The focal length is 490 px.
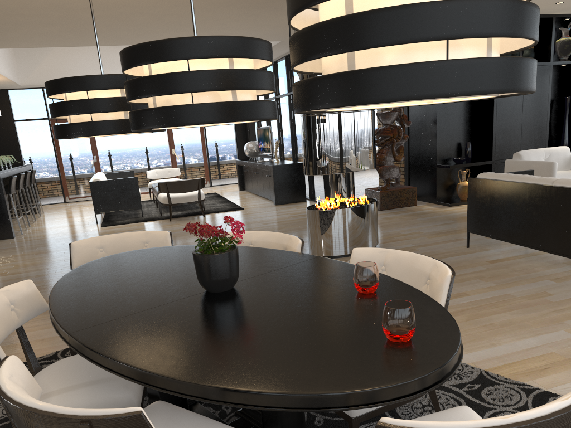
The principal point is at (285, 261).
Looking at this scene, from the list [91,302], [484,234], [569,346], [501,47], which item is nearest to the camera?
[501,47]

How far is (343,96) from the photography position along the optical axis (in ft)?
3.14

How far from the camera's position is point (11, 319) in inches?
83.5

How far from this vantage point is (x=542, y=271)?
14.1ft

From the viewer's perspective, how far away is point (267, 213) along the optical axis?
838cm

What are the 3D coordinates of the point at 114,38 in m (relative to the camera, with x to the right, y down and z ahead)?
(-2.33, -3.04, 6.72)

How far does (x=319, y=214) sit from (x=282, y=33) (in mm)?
3624

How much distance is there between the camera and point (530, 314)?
3.44m

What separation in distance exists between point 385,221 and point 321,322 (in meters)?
5.58

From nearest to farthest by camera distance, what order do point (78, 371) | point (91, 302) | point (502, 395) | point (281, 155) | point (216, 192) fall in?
1. point (91, 302)
2. point (78, 371)
3. point (502, 395)
4. point (281, 155)
5. point (216, 192)

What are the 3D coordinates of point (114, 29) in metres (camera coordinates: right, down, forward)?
(-2.14, -2.90, 6.16)

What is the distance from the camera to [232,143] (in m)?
13.3

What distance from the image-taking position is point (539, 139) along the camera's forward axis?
7.92 metres

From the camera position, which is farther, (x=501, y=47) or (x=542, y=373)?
(x=542, y=373)

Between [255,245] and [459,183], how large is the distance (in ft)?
19.1

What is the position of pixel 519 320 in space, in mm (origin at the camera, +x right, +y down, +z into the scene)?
(1591, 405, 3348)

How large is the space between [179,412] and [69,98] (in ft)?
5.08

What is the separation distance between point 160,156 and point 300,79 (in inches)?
412

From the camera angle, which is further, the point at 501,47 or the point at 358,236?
the point at 358,236

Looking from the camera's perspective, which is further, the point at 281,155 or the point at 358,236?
the point at 281,155

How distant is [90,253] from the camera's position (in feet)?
10.2

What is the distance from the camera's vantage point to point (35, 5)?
4.85 m

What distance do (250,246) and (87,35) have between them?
524 cm
